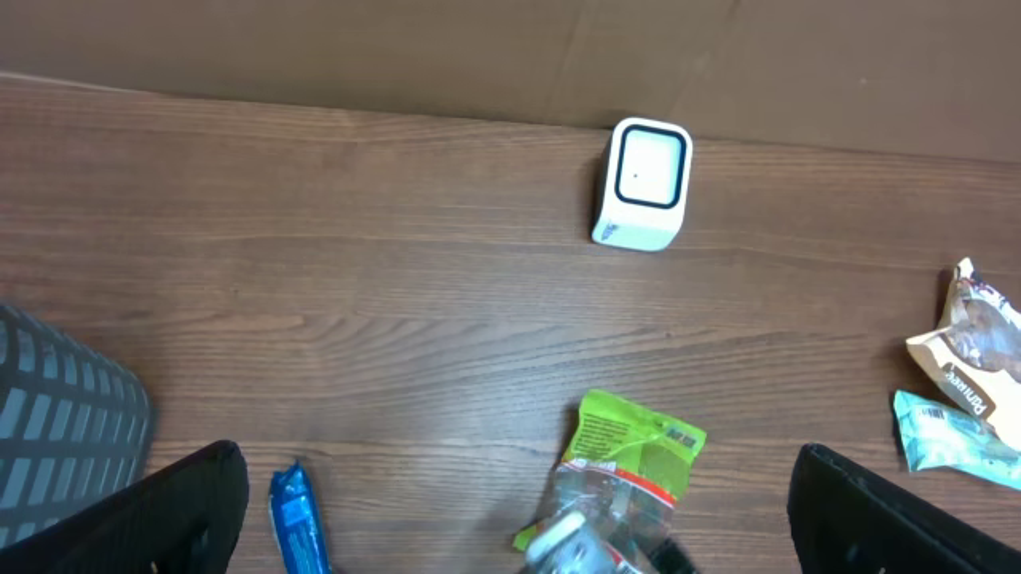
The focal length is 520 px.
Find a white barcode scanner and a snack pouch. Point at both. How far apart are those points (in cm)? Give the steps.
White barcode scanner: pixel (650, 150), depth ≈ 55.1 cm
Snack pouch: pixel (622, 472), depth ≈ 50.2 cm
Offset in the image plane ≈ 32.8 cm
Depth offset = 55.1 − 50.2 = 4.9 cm
Total distance = √(offset in the image plane² + depth offset²) = √(32.8² + 4.9²) = 33.2 cm
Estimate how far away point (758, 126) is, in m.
0.653
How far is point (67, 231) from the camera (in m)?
0.517
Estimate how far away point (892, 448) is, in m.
0.570
